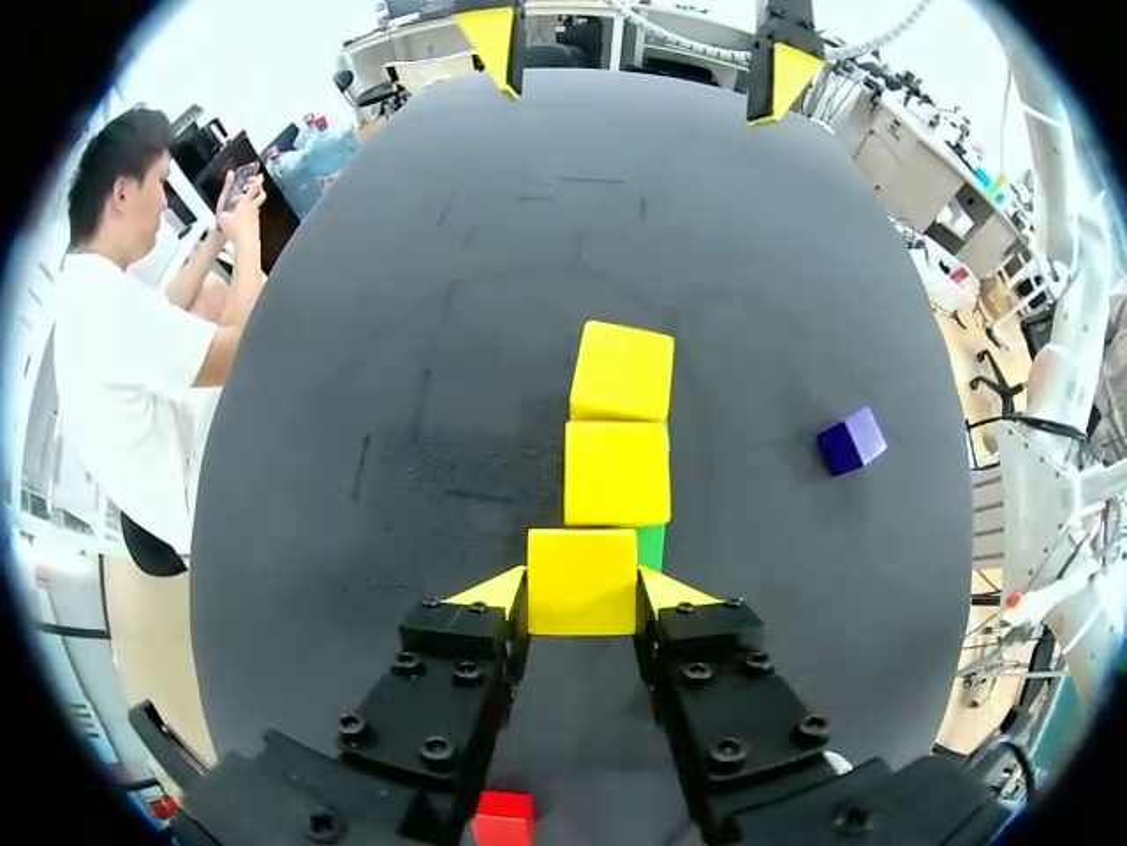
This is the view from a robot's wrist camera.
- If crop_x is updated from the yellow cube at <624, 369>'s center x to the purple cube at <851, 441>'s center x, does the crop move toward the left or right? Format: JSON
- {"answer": "right"}
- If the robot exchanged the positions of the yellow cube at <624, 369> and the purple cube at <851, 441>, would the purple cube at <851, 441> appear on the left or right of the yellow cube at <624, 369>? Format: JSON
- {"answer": "left"}
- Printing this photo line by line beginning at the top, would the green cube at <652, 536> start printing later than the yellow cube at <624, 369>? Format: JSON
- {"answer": "yes"}
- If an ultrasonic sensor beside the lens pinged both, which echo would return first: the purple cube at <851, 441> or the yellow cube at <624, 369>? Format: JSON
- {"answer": "the yellow cube"}
